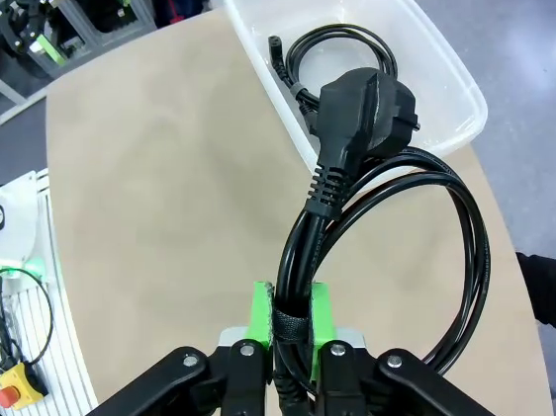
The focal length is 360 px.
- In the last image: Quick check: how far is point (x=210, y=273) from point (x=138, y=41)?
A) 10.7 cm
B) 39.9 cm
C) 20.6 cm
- B
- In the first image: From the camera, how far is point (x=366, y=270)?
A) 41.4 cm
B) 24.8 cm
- A
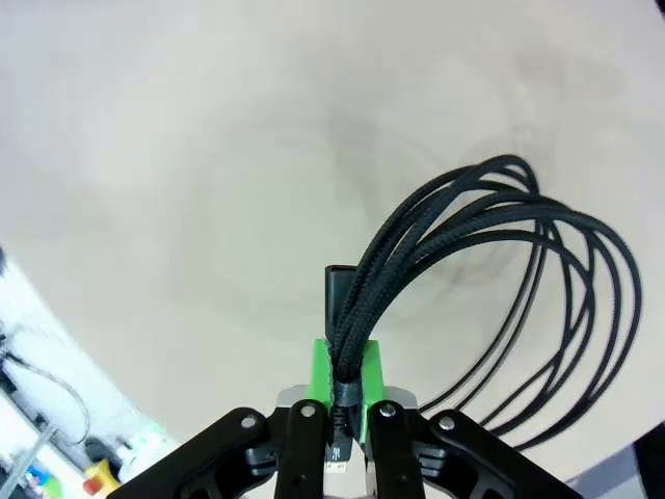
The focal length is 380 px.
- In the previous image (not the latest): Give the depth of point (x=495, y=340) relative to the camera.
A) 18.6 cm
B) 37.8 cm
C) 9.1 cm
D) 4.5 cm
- B
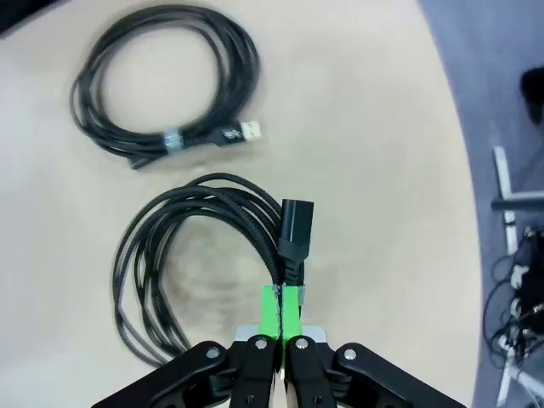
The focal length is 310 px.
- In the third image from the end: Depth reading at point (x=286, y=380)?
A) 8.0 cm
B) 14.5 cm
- B
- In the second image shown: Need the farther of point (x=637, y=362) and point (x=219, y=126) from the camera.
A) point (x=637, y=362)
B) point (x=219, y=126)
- A
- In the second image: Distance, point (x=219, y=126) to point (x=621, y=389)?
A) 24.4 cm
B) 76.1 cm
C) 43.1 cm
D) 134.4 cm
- C
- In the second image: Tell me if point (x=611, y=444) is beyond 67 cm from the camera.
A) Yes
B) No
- B
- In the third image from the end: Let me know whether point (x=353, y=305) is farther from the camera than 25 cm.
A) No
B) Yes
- B
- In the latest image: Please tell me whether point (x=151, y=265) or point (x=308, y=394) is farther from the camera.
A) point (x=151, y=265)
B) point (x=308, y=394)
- A
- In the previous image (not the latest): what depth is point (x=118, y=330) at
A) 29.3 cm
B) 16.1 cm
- A
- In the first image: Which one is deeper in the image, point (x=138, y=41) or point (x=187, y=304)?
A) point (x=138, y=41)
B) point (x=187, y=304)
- A
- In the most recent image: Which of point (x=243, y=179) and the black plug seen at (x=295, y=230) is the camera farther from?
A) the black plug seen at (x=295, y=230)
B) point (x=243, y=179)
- B
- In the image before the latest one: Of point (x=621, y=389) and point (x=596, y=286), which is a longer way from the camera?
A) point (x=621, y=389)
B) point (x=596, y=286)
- A
